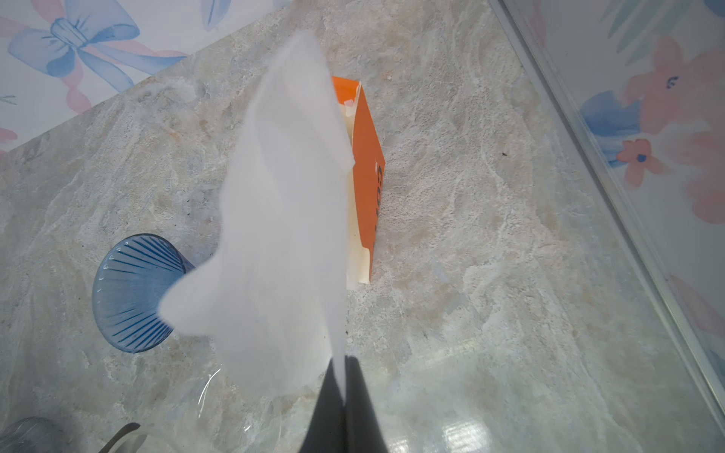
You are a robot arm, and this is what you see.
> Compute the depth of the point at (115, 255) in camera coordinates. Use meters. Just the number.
0.238
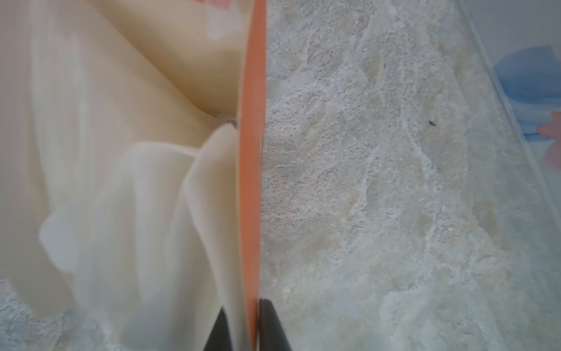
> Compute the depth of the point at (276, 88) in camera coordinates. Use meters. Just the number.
0.178
